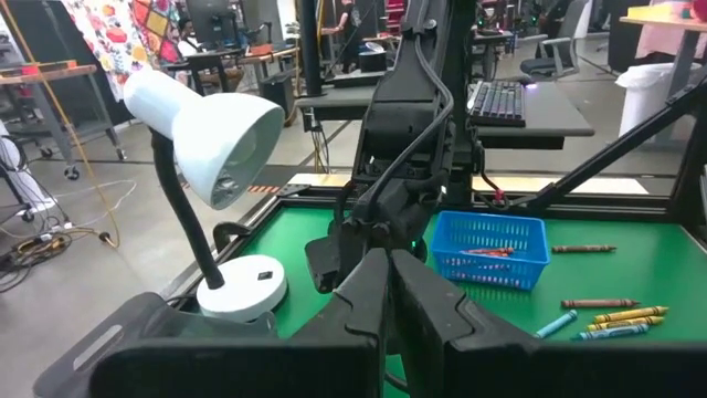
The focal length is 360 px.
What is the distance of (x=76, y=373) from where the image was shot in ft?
1.165

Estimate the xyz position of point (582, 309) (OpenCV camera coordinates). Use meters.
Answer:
(0.281, 0.133, 0.441)

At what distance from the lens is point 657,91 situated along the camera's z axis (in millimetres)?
2570

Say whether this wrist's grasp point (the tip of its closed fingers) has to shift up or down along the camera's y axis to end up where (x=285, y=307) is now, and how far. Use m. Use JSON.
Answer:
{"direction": "down", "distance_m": 0.127}

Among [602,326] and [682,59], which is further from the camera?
[682,59]

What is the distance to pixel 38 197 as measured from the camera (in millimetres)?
2800

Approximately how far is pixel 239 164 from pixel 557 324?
1.355 ft

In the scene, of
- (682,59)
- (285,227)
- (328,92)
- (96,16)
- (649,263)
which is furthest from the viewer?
(96,16)

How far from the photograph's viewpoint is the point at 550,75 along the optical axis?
3466 mm

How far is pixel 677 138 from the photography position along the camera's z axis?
108.88 inches

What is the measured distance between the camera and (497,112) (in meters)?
0.951

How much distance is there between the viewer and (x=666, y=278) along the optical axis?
474 millimetres

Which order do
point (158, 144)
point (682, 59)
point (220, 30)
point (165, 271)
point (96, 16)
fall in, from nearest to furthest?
point (158, 144) → point (165, 271) → point (682, 59) → point (220, 30) → point (96, 16)

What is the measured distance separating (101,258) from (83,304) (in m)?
0.464

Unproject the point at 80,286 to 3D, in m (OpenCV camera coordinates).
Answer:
(-1.558, 0.476, 1.995)

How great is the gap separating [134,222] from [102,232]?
207 mm

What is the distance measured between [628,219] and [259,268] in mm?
610

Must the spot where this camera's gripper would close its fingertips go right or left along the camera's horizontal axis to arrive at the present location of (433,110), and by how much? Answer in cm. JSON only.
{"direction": "right", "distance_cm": 5.5}

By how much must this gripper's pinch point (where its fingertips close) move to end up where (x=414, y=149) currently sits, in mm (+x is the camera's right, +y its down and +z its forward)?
(36, -61, 176)

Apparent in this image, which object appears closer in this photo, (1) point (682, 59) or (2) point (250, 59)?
(1) point (682, 59)

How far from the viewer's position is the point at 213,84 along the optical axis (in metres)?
4.157

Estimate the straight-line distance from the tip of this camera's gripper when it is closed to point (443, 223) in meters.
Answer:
0.473

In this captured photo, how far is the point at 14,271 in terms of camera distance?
218.3 cm

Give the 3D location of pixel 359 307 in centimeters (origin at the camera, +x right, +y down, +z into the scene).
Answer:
(0.1, 2.0, 6.8)

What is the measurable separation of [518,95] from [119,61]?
18.112 ft

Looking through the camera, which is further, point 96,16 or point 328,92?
point 96,16

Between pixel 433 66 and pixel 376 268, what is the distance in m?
0.283
